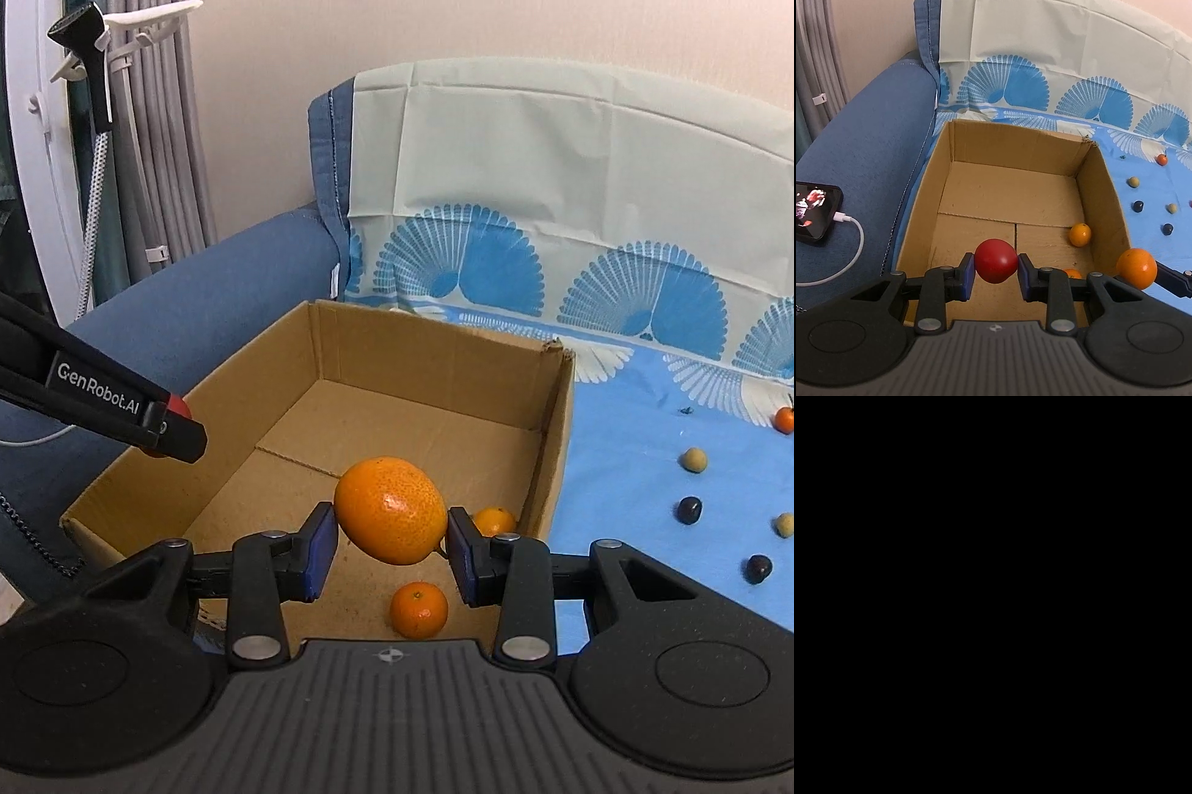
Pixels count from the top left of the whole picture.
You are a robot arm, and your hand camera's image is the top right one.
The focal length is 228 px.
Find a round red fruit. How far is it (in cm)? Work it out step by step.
Pixel: (996, 261)
Edges: (981, 243), (1009, 277)
Size in the image = √((1009 − 981)² + (277 − 243)²) = 44 px
Real size ≈ 2.7 cm
Depth = focal length × real size / size in the image = 228 × 2.7 / 44 = 14.0 cm
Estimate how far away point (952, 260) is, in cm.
32.9
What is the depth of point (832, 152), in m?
0.271
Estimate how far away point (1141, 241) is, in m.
0.410
